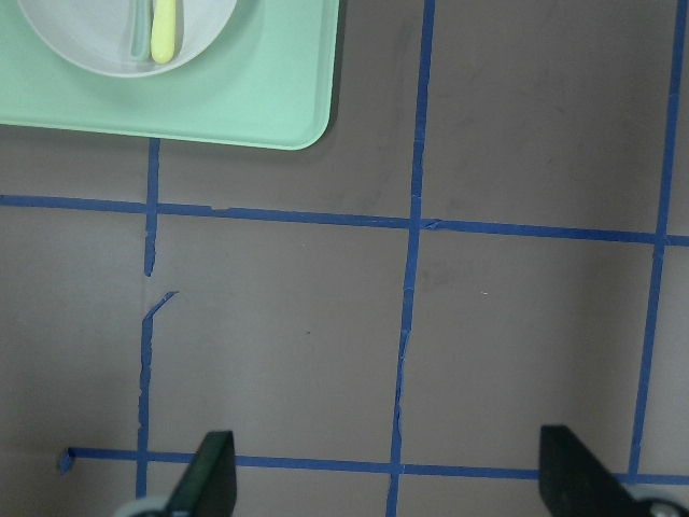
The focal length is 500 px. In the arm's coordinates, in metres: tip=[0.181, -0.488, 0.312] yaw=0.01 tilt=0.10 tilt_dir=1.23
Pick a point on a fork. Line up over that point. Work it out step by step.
Fork: pixel (165, 32)
Where the gripper would land: (351, 317)
Error right in the picture ~ -0.159 m
Error up in the picture ~ 0.260 m
Picture right, in the arm's axes = (cos(yaw), sin(yaw)) = (cos(0.01), sin(0.01)) = (1.000, 0.010)
Picture up, in the arm's axes = (-sin(yaw), cos(yaw)) = (-0.010, 1.000)
Move = error right * picture right + error up * picture up = -0.159 * (1.000, 0.010) + 0.260 * (-0.010, 1.000) = (-0.162, 0.258) m
Goal = tip + move = (0.181, -0.488) + (-0.162, 0.258) = (0.019, -0.230) m
Distance to move = sqrt((-0.162)**2 + 0.258**2) = 0.305 m
Already lined up (within 0.02 m)? 0.305 >= 0.02, so no
